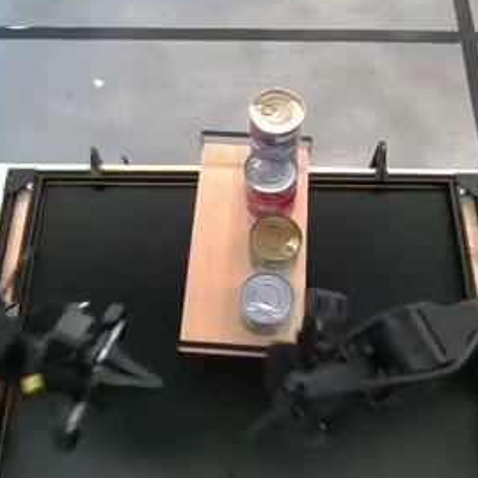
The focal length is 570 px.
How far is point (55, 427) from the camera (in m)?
0.572
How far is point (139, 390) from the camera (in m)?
0.642
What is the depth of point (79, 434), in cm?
62.4
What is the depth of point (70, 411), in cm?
58.2
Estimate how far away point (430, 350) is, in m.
0.509
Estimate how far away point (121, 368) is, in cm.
65.1
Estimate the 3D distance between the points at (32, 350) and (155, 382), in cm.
14.3
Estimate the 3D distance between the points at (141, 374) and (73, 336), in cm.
9.5
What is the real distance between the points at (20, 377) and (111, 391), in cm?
10.3
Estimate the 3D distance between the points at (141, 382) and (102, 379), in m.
0.044
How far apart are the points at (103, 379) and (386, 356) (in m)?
0.303
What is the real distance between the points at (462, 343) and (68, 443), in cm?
40.5
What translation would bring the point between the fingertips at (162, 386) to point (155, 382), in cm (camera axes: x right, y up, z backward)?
-0.7, 0.5, 0.5
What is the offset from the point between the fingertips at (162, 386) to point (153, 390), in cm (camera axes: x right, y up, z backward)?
-1.0, -0.3, 0.3
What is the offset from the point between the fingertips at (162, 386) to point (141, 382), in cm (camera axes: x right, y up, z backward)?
-2.3, 0.6, 0.9
